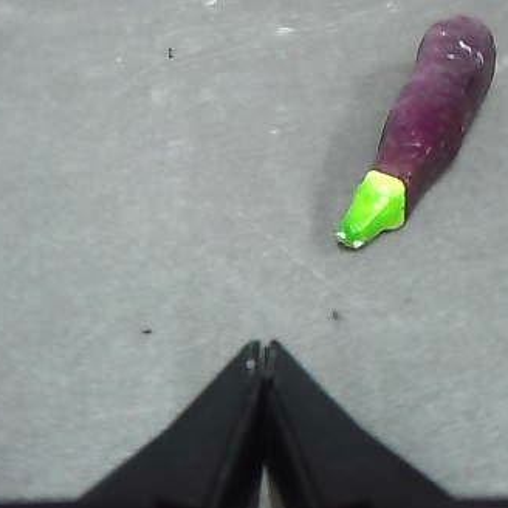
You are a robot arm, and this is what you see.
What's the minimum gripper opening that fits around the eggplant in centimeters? 4 centimeters
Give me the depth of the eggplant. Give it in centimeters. 31 centimeters
